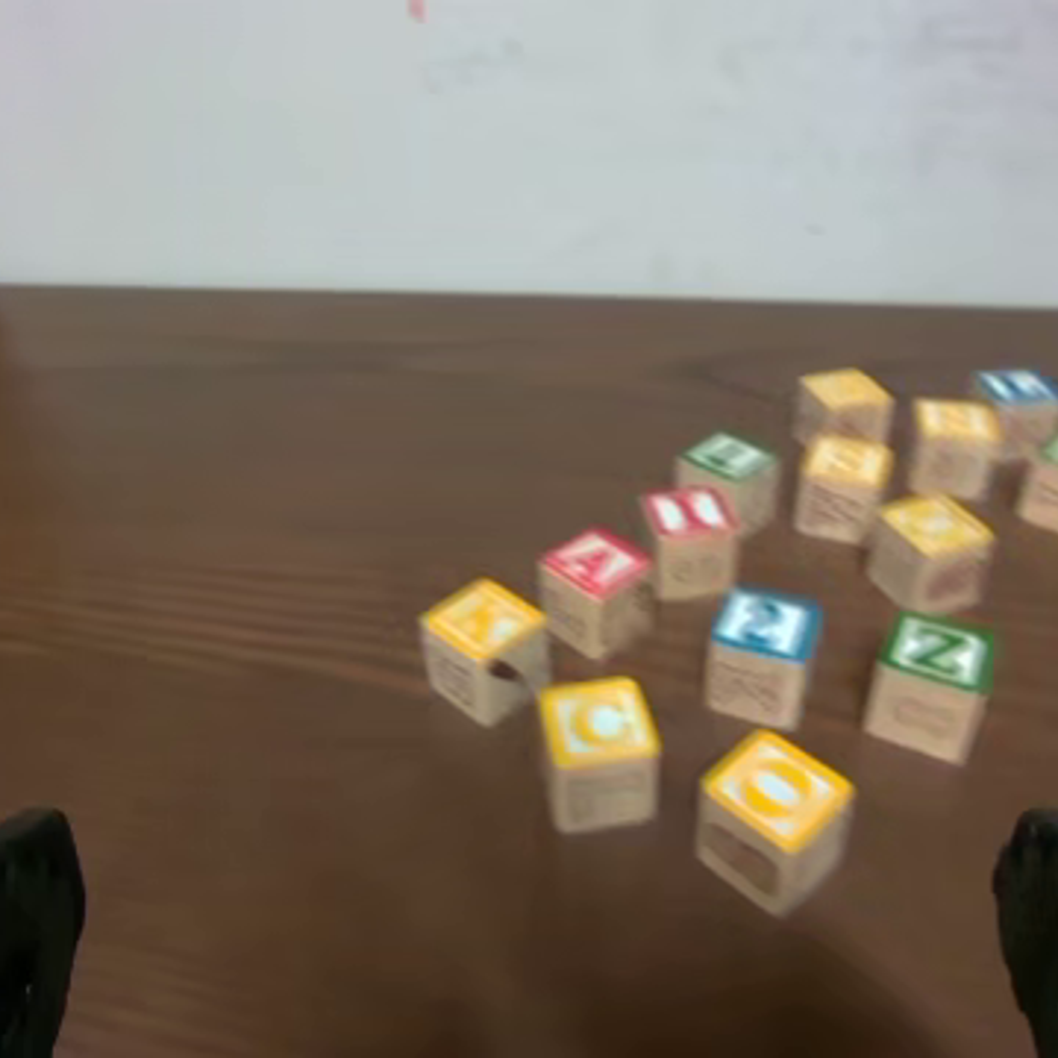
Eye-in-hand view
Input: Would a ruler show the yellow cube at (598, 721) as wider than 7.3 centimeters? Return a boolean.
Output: false
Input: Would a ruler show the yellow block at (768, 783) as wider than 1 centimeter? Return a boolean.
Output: true
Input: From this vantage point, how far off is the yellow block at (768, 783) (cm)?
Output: 25 centimeters
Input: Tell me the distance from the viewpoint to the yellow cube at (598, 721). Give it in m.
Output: 0.27 meters
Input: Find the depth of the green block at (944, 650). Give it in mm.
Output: 290 millimeters
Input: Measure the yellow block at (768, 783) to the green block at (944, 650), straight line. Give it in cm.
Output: 8 centimeters
